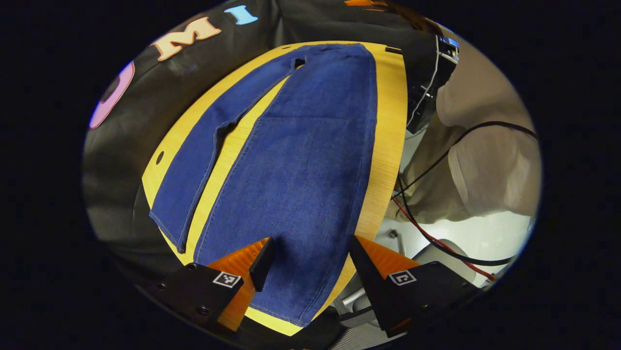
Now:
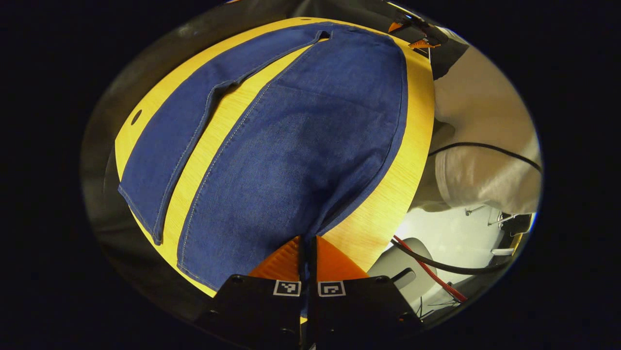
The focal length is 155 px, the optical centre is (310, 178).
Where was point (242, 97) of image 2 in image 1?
[241, 134]
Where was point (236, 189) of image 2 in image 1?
[243, 199]
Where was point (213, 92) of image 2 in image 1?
[216, 132]
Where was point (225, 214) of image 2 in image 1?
[235, 220]
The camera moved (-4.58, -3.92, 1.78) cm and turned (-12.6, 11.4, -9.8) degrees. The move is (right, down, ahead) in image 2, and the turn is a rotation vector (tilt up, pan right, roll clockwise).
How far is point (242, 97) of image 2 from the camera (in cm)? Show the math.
Same point in image 1: (241, 134)
Lens distortion: too large to triangulate
Depth by eye ≈ 17.7 cm
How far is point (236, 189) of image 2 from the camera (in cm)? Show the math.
Same point in image 1: (243, 199)
Lens distortion: too large to triangulate
Depth by eye ≈ 14.7 cm
